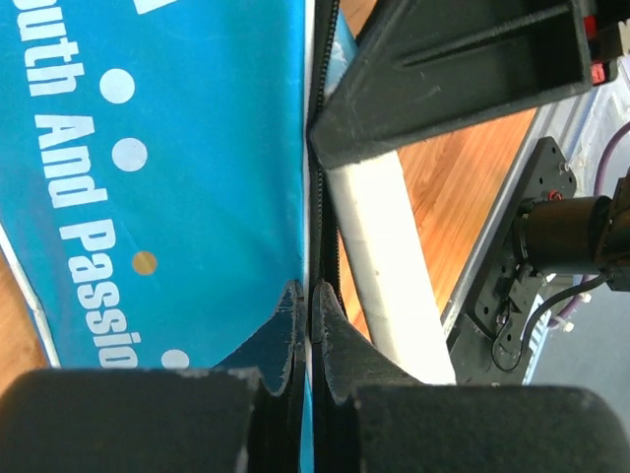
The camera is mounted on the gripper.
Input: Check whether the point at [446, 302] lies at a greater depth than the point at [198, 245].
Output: Yes
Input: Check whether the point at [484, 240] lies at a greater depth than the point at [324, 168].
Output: Yes
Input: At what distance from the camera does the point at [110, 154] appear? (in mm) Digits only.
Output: 154
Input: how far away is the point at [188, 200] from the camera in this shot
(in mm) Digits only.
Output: 155
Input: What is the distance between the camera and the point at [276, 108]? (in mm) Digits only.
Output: 140
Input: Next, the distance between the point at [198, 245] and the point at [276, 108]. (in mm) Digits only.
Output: 58
